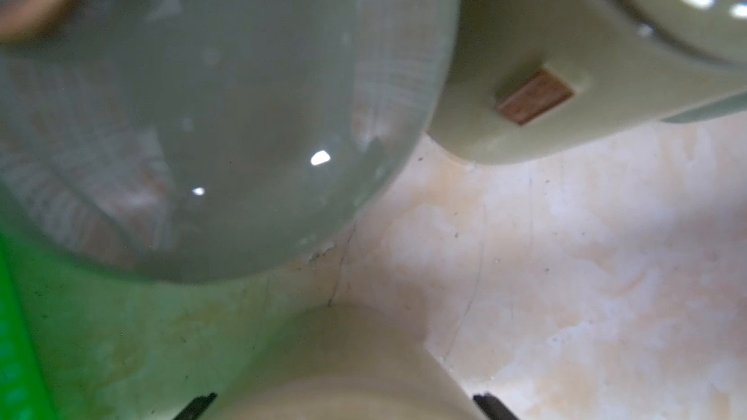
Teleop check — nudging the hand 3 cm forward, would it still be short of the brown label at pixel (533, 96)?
no

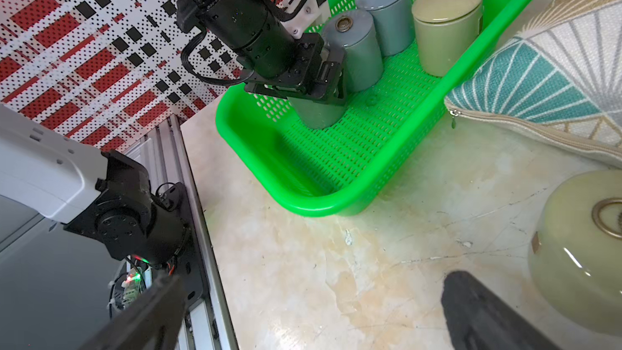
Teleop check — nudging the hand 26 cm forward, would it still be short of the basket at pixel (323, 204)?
no

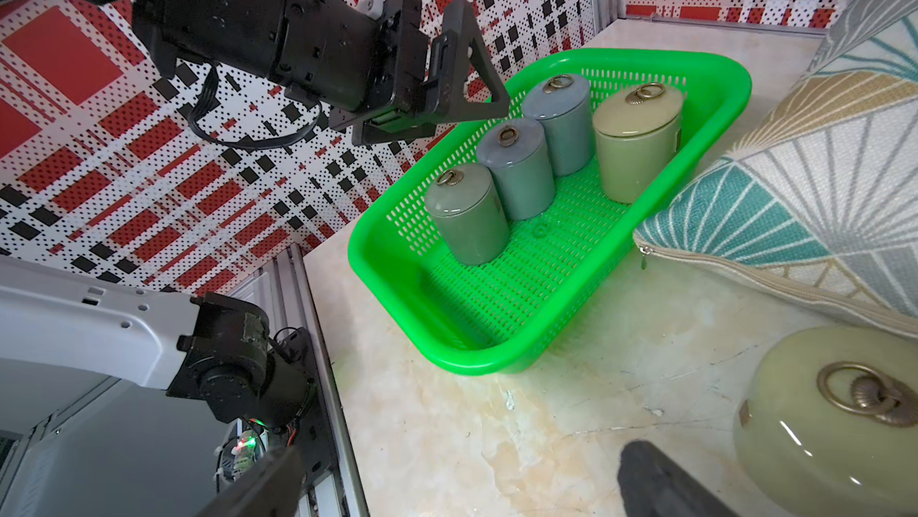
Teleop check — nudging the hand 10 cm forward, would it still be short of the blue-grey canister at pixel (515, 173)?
yes

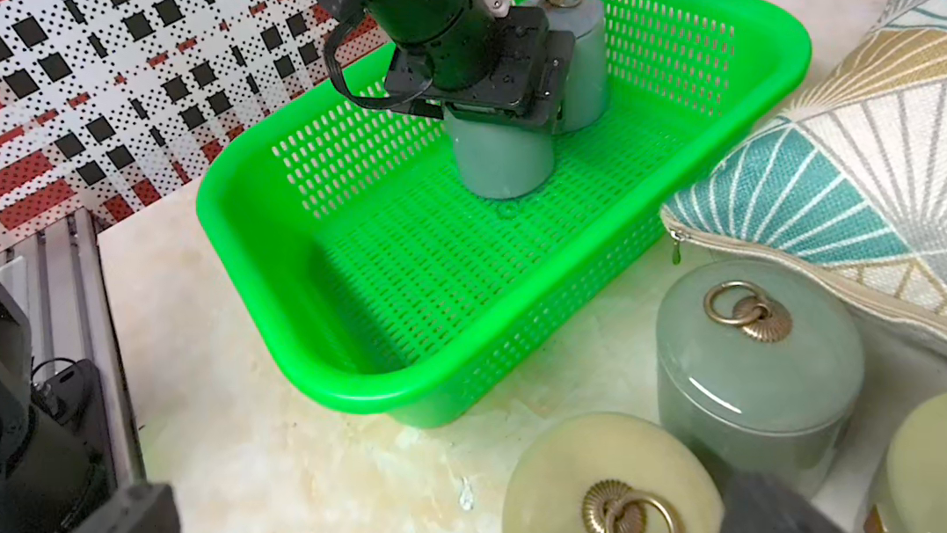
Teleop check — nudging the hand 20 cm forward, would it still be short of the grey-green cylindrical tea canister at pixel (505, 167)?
yes

